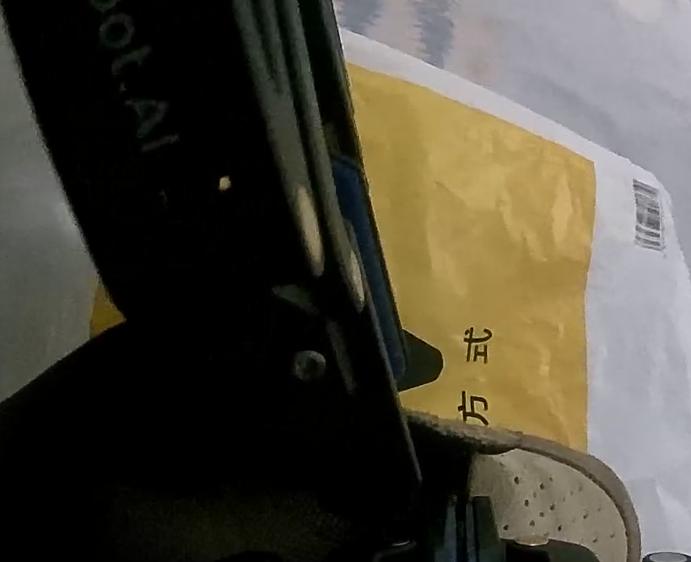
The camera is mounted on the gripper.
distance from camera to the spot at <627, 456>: 24.6 centimeters.
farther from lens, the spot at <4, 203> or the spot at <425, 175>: The spot at <425, 175>.
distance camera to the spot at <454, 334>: 23.4 centimeters.
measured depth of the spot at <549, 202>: 25.4 centimeters.
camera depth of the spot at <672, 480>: 24.8 centimeters.
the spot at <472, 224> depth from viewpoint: 23.8 centimeters.
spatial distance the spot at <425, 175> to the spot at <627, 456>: 14.7 centimeters.
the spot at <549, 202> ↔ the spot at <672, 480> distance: 13.7 centimeters.
